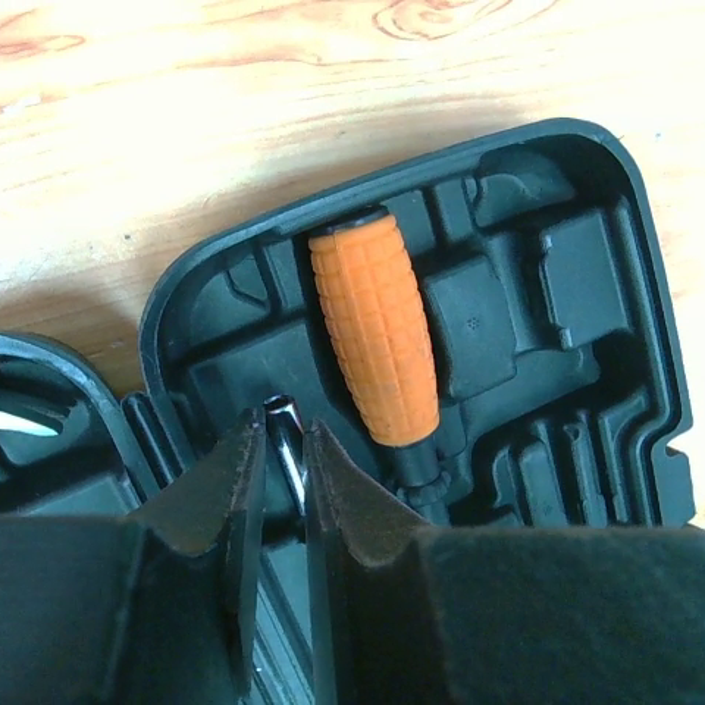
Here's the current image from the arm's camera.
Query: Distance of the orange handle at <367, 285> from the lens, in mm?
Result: 144 millimeters
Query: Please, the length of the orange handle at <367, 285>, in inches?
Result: 2.4 inches
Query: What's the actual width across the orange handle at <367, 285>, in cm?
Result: 2.5 centimeters
